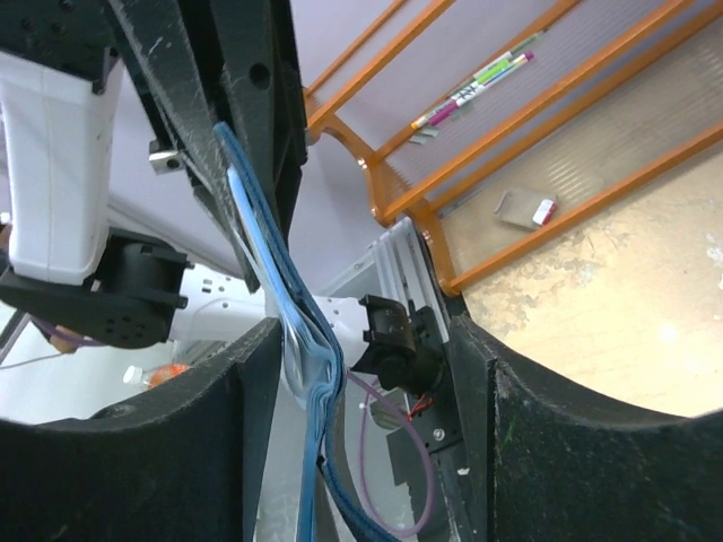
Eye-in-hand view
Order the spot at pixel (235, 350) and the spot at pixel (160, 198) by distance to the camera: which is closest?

The spot at pixel (235, 350).

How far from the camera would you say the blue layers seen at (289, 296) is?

114 mm.

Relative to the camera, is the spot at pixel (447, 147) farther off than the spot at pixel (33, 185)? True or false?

True.

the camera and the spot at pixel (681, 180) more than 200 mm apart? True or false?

True.

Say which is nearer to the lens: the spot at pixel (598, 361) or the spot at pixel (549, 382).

The spot at pixel (549, 382).

